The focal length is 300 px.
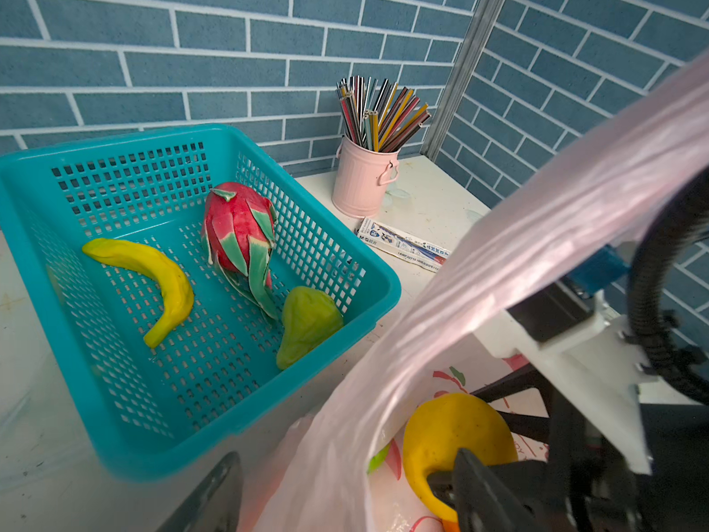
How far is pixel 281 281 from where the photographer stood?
0.398 metres

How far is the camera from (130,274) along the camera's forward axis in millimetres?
355

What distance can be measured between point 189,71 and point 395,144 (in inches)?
11.79

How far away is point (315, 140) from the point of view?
1.971 ft

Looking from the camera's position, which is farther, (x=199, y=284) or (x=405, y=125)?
(x=405, y=125)

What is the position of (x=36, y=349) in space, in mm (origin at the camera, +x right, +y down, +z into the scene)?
(-313, 75, 279)

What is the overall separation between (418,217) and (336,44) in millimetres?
301

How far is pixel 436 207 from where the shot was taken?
24.84 inches

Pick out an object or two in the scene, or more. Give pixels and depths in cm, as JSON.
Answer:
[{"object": "dragon fruit", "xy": [239, 230], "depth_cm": 33.9}, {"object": "teal basket", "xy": [107, 144], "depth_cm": 34.2}, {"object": "yellow banana", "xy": [173, 285], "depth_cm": 32.3}, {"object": "green fruit", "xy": [306, 322], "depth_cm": 29.3}, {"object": "yellow fruit", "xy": [447, 429], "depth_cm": 18.3}]

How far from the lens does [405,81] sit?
0.649 meters

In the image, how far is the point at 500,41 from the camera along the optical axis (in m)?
0.650

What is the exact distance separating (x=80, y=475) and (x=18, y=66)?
1.260 ft

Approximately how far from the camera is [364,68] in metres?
0.569

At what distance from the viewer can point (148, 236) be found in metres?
0.399

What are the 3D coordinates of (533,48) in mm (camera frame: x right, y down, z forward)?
(337, -379, 610)

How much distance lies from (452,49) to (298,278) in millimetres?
596

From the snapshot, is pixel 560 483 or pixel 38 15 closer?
pixel 560 483

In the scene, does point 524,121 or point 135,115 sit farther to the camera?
point 524,121
